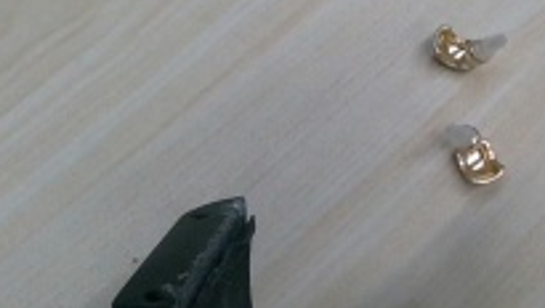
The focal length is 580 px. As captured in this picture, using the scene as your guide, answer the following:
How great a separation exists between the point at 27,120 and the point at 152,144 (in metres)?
0.03

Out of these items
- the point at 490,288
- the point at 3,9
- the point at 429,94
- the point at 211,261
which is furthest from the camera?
the point at 3,9

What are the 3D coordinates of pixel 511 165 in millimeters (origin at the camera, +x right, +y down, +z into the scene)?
(61, 3, 141)

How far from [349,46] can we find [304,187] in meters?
0.04

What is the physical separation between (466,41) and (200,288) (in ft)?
0.35

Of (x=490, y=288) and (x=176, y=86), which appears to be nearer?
(x=490, y=288)

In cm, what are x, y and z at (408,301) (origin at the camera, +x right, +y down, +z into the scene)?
(3.2, 3.5, 13.1)

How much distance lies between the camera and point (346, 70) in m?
0.15

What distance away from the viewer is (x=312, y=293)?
0.13 meters

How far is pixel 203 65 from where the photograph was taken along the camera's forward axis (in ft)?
0.52

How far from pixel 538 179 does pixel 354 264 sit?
52 mm

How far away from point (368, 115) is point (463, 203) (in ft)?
0.11

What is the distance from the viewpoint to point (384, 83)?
15.3 centimetres

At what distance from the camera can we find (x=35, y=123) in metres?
0.16

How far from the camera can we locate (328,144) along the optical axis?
148 millimetres

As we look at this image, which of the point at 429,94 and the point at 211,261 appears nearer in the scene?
the point at 211,261

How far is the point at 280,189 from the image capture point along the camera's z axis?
144 millimetres

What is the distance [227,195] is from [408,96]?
0.05 m

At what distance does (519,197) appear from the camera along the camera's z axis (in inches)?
5.40

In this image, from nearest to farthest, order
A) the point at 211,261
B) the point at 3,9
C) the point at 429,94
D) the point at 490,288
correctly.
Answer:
the point at 211,261 < the point at 490,288 < the point at 429,94 < the point at 3,9

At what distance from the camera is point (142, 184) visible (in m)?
0.15

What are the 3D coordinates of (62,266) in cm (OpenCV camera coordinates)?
(-4.9, 2.7, 14.2)
